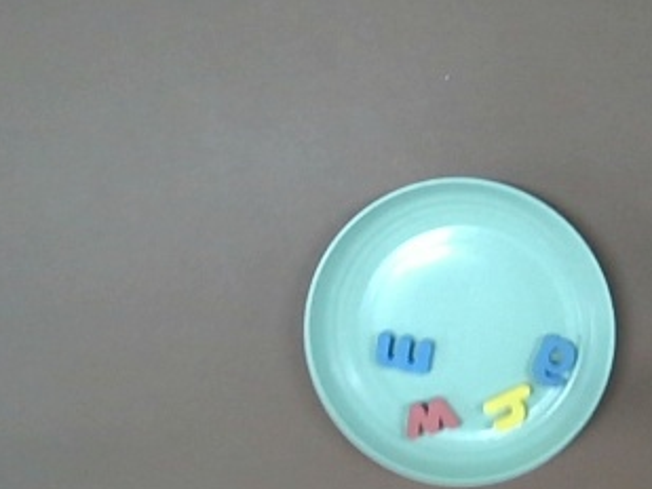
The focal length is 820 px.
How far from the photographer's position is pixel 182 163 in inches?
22.77

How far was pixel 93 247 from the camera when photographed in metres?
0.597

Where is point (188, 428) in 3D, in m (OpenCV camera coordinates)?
(-0.095, 0.131, 0.589)

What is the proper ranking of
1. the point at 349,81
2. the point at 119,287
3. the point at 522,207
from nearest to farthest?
the point at 522,207, the point at 349,81, the point at 119,287

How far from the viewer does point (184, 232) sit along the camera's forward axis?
581 mm

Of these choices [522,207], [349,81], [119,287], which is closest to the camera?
[522,207]

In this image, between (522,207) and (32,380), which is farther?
(32,380)

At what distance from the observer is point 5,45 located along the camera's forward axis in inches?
23.76

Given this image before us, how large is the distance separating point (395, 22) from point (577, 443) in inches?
11.81

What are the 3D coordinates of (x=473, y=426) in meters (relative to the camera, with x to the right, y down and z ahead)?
(0.098, 0.122, 0.533)

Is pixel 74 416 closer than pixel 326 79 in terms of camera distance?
No

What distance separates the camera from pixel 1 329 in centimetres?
61.8

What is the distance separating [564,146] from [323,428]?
0.250 meters

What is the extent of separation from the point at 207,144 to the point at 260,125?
0.125ft

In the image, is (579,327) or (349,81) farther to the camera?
(349,81)

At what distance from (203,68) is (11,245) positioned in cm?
18.4

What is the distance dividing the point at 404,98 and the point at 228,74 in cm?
11.6

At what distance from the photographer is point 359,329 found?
0.547 meters

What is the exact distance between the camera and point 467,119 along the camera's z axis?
20.91 inches

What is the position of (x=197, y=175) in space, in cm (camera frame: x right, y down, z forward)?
(-8.3, -4.4, 57.6)

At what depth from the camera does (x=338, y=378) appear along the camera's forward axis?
545 millimetres

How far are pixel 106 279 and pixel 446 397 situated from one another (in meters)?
0.247

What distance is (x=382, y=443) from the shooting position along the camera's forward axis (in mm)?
538
